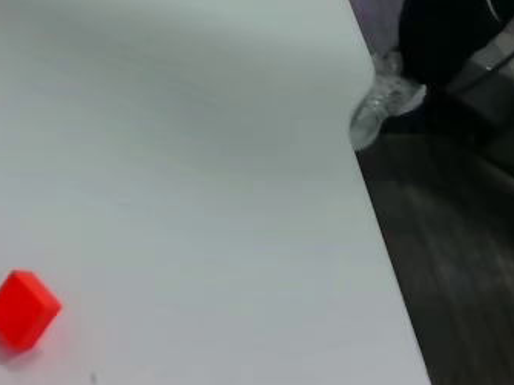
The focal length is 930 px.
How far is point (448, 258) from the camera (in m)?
1.329
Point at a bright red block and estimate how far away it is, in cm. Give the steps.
Position in the image: (23, 309)
Edges: (0, 338), (41, 284)
Size in pixels = √((41 - 0)² + (338 - 284)²) = 68 px
True size ≈ 1.9 cm
Distance = focal length · true size / size in pixels = 930 · 1.9 / 68 = 26.0 cm
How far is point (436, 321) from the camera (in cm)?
123.2
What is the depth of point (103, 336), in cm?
27.6
